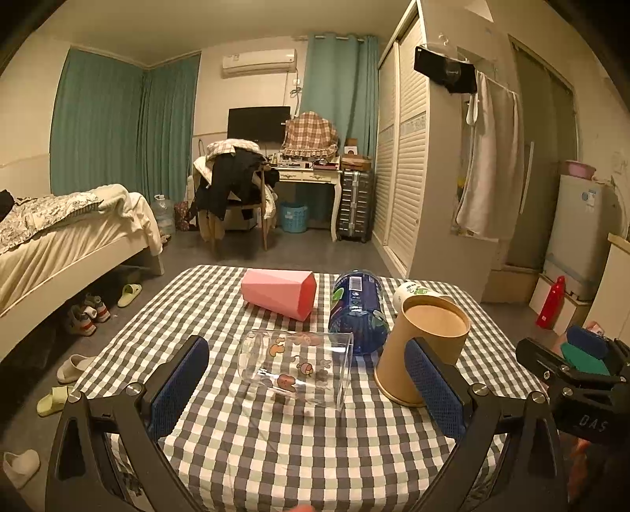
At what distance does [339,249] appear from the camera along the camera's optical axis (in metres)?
2.222

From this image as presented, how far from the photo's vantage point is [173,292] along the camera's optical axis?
1.205 feet

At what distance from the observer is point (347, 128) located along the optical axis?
234.8cm

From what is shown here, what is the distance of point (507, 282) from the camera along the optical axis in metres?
1.293

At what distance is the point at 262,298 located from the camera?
1.080 ft

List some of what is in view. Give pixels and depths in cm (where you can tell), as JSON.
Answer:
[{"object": "blue cup", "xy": [356, 311], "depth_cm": 25.0}, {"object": "checked table", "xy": [276, 441], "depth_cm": 16.3}, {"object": "pink cup", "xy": [282, 294], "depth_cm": 31.4}, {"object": "wardrobe", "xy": [409, 158], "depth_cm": 149.1}, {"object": "brown paper cup", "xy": [405, 354]}, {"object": "bed", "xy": [59, 240]}]

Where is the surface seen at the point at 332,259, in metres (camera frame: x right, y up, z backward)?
(0.220, 0.088, -2.006)

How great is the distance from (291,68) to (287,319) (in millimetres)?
3013

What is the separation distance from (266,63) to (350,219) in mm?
2107

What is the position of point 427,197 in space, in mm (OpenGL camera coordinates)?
(647, 382, -1129)

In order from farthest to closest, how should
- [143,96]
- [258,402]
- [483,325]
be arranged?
[143,96], [483,325], [258,402]

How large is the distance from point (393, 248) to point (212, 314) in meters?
1.793

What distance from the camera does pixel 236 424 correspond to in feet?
0.569

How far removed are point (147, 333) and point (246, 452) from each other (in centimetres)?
20.8

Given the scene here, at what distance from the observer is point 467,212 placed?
111.5cm

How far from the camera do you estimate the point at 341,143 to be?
2.425 m

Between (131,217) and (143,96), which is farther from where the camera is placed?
(143,96)

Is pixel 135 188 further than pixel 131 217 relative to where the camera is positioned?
Yes
